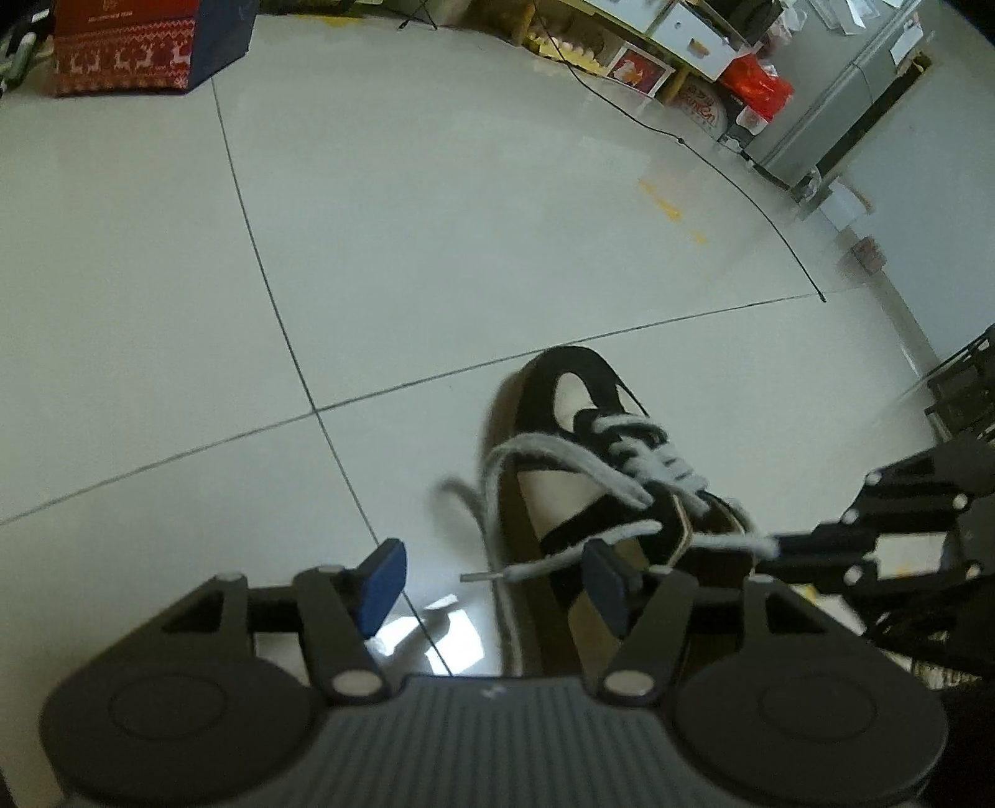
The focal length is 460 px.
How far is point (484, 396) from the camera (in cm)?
29.0
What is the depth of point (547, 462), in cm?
22.7
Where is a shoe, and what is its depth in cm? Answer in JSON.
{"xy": [585, 467], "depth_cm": 19.8}
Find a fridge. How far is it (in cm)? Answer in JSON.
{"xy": [789, 144], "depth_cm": 142.9}
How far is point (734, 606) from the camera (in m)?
0.08
